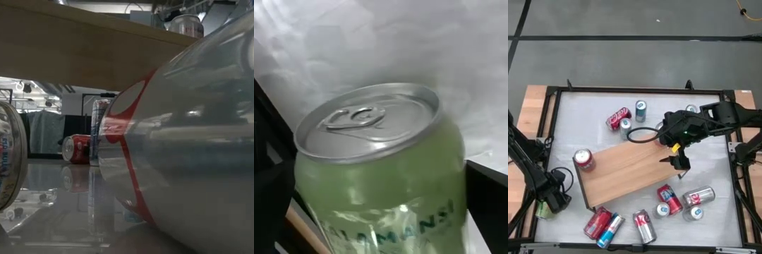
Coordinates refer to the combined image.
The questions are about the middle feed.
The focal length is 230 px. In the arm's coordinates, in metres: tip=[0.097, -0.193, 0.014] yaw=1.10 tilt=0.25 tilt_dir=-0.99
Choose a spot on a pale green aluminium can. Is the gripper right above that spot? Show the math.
Pale green aluminium can: at (380, 169)
Spot straight below the gripper: (374, 168)
Gap right in the picture ≈ 0.003 m
Gap up in the picture ≈ 0.024 m
Picture right, in the arm's axes = (cos(yaw), sin(yaw)) = (cos(1.10), sin(1.10)) = (0.454, 0.891)
Picture up, in the arm's axes = (-sin(yaw), cos(yaw)) = (-0.891, 0.454)
Move = gap right * picture right + gap up * picture up = 0.003 * (0.454, 0.891) + 0.024 * (-0.891, 0.454) = (-0.020, 0.014) m
Goal = tip + move = (0.097, -0.193) + (-0.020, 0.014) = (0.077, -0.179) m
Distance to move = sqrt((-0.020)^2 + 0.014^2) = 0.024 m
Lined up (within 0.02 m)? 0.024 >= 0.02, so no
